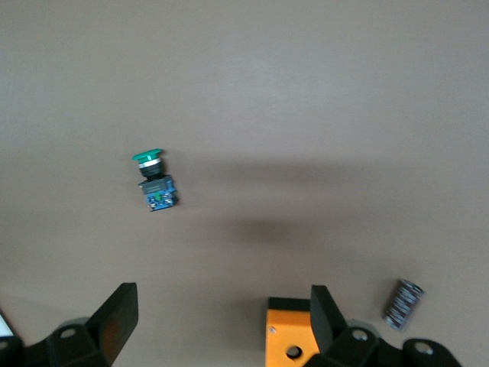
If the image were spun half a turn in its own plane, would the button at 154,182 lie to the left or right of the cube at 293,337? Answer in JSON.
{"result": "right"}
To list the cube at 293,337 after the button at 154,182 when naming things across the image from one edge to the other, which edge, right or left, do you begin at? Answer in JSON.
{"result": "left"}
